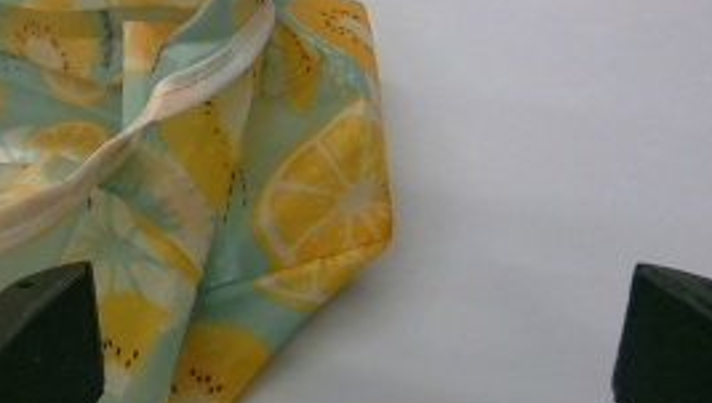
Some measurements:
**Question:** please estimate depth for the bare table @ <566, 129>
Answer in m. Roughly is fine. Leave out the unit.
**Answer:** 0.21

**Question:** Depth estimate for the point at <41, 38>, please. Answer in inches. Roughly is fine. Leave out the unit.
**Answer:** 8

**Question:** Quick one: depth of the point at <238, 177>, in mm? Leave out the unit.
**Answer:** 148

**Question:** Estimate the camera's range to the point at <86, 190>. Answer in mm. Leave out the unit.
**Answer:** 102

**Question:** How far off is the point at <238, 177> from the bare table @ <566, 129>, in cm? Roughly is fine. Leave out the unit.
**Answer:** 12

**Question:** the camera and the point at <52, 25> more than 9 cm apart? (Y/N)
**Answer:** Y

